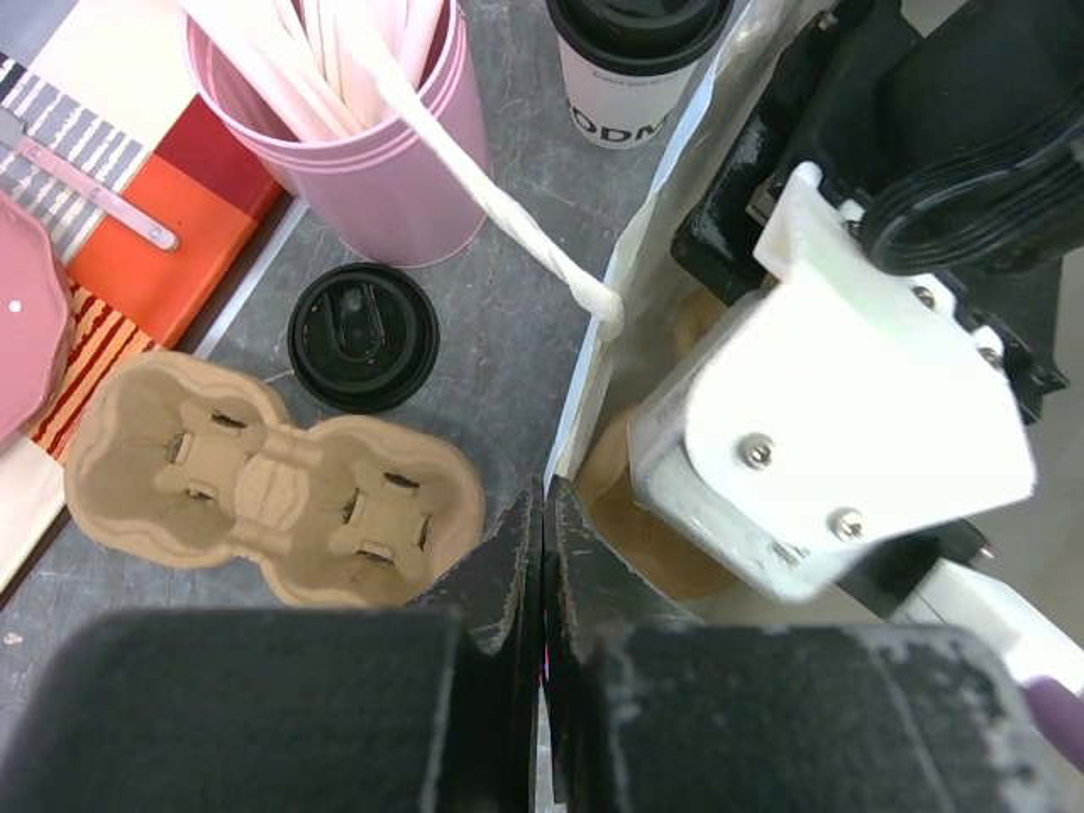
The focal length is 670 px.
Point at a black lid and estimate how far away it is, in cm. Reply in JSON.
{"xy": [363, 346], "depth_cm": 38.1}
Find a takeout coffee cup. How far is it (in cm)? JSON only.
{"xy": [630, 51], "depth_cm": 29.6}
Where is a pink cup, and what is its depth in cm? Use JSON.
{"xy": [378, 187], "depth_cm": 29.0}
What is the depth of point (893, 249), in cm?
12.6
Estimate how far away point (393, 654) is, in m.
0.034
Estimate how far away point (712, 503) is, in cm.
11.8
